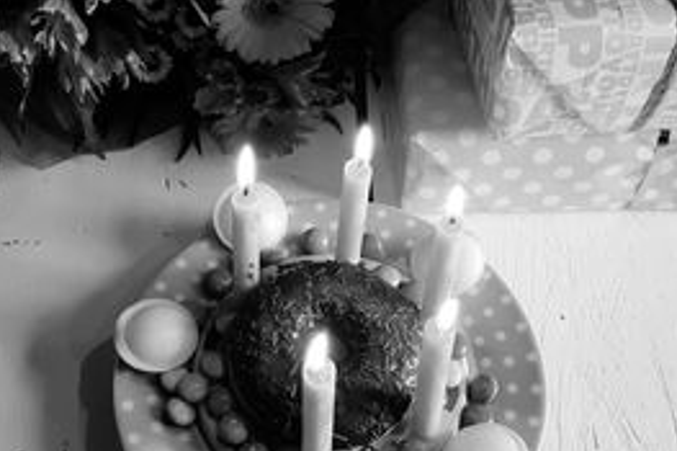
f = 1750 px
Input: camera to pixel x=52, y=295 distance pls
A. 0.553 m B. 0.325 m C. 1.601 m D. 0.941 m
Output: D.
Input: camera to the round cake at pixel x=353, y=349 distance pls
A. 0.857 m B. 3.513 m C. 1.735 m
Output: A.
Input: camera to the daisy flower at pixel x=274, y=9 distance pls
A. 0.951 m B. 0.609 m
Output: A.
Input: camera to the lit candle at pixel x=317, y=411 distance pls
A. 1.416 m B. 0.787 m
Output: B.
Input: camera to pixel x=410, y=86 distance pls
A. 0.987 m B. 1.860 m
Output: A.
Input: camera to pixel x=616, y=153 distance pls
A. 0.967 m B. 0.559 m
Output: A.
